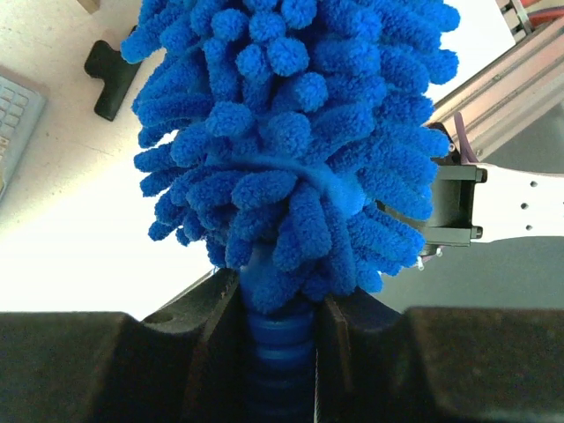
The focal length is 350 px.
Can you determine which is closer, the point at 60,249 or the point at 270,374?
the point at 270,374

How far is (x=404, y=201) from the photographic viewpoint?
98 millimetres

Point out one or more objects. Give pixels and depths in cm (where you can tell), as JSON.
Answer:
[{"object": "shaggy strands", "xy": [291, 150]}, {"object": "ribbed blue handle", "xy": [278, 352], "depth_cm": 9.5}]

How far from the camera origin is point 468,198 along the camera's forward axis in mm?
278

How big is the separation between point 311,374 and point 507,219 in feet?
0.81

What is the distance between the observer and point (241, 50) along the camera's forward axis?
8.8 cm

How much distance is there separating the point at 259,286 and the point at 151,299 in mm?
349

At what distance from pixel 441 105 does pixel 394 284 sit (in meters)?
0.23

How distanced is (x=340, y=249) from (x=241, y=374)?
0.158ft

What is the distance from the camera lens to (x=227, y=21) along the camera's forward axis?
8.2cm

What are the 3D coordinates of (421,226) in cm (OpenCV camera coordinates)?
(11.6, 1.3, 28.8)

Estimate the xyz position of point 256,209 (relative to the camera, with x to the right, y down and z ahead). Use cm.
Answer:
(-0.7, 0.0, 9.1)

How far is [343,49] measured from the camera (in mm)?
82

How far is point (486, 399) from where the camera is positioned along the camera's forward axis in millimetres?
29

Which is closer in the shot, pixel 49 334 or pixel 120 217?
pixel 49 334

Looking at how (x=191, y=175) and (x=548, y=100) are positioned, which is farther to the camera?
(x=548, y=100)

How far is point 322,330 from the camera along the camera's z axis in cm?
9.1

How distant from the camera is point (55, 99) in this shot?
35.4 centimetres
